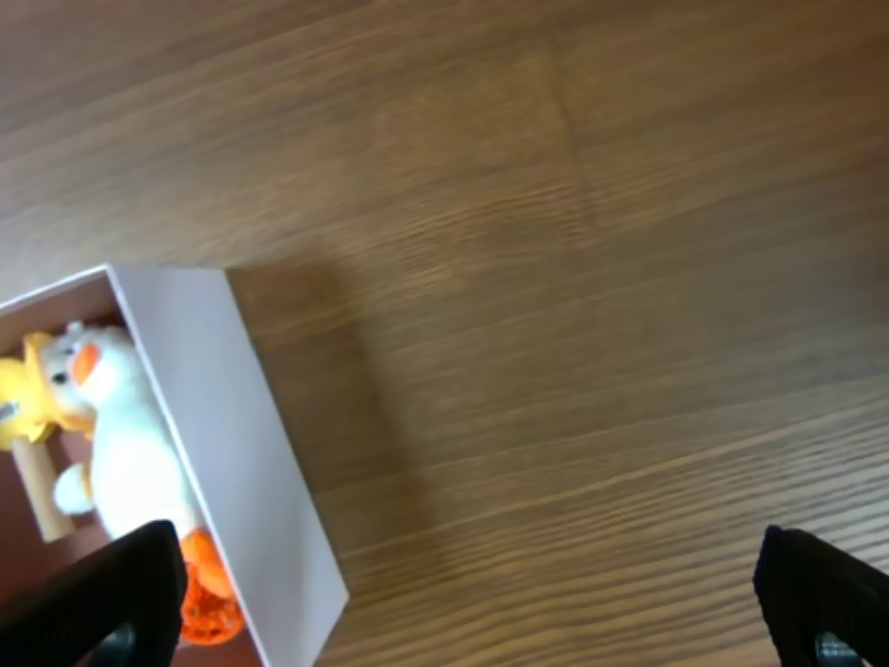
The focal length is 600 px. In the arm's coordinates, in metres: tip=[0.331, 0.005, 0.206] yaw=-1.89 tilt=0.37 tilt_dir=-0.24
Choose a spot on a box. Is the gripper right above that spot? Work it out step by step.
Box: at (250, 445)
Spot straight below the gripper: (501, 373)
Offset right in the image ≈ -0.116 m
Offset up in the image ≈ -0.030 m
Image right, in the arm's axes = (cos(yaw), sin(yaw)) = (cos(-1.89), sin(-1.89)) = (-0.314, -0.949)
Image up, in the arm's axes = (-sin(yaw), cos(yaw)) = (0.949, -0.314)
Move = offset right × image right + offset up × image up = -0.116 × (-0.314, -0.949) + (-0.030) × (0.949, -0.314) = (0.008, 0.120) m
New position = tip + move = (0.331, 0.005) + (0.008, 0.120) = (0.339, 0.125) m
Length of the move = √(0.008² + 0.120²) = 0.120 m
Lined up (within 0.02 m)? 0.120 ≥ 0.02, so no
